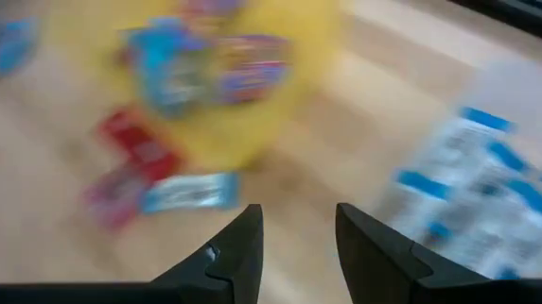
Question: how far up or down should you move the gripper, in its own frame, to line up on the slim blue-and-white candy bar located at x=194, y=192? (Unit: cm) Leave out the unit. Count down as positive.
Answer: 6.4

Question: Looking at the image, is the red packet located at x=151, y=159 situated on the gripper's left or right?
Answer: left

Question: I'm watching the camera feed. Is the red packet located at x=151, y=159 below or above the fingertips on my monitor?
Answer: above

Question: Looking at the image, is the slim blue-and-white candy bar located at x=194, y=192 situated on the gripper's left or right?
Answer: left

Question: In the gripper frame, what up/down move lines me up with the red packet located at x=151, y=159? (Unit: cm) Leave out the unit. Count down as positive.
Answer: 4.3

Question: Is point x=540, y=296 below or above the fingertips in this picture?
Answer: below

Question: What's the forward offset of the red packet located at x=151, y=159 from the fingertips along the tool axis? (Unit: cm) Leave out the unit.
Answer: 19.3

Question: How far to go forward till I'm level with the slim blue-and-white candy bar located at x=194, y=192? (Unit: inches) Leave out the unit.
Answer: 6.3

